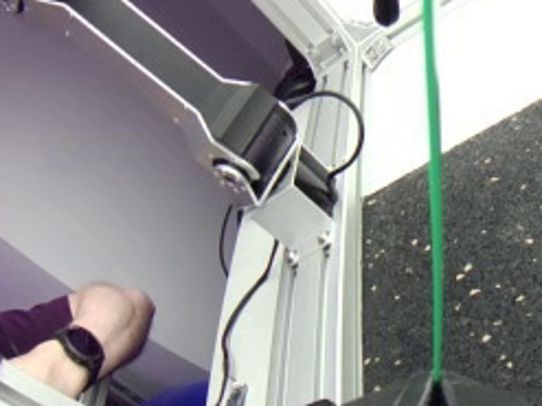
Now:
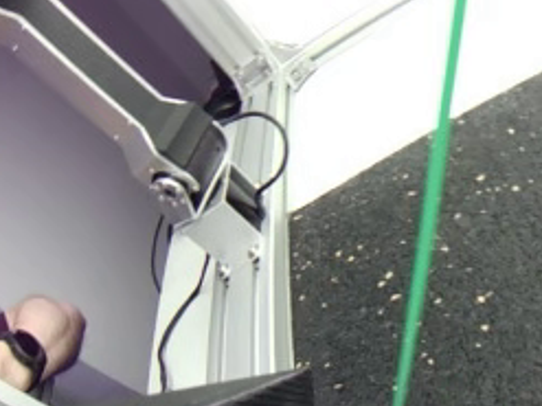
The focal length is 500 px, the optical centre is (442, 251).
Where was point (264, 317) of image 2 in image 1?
[332, 307]
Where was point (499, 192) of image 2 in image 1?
out of view
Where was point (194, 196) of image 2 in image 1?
[255, 183]
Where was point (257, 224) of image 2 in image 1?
[329, 209]
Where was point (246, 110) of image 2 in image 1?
[321, 90]
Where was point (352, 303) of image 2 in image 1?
[427, 297]
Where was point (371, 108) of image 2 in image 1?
[452, 88]
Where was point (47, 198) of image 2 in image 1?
[119, 177]
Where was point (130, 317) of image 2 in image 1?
[200, 296]
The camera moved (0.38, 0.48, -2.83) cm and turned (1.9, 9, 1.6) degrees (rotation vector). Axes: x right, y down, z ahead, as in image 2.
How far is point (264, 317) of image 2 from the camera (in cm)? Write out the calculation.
In image 1: (332, 307)
Lens distortion: too large to triangulate
Depth ≈ 38.7 cm
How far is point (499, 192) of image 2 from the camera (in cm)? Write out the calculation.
In image 1: out of view, so can't triangulate
Depth ≈ 38.0 cm
